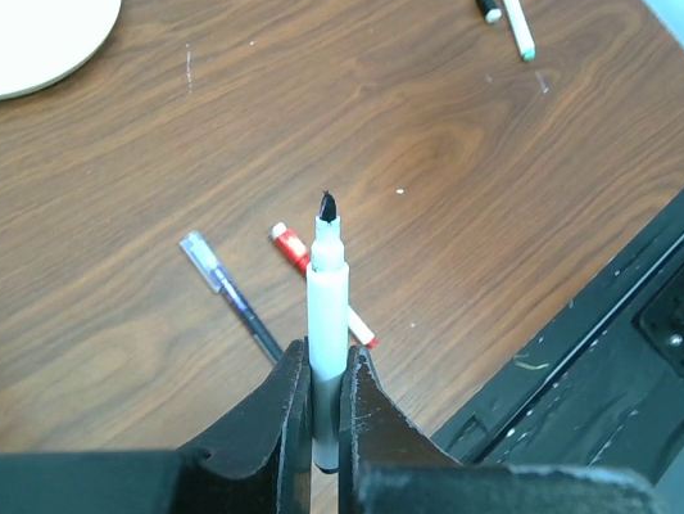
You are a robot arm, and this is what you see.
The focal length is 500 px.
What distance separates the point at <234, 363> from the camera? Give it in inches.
13 inches

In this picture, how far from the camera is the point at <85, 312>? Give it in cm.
32 centimetres

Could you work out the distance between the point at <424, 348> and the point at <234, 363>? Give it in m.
0.14 metres

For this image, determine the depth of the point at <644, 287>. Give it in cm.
45 centimetres

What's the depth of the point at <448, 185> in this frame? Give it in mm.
428 millimetres

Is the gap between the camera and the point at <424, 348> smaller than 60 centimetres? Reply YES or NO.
YES

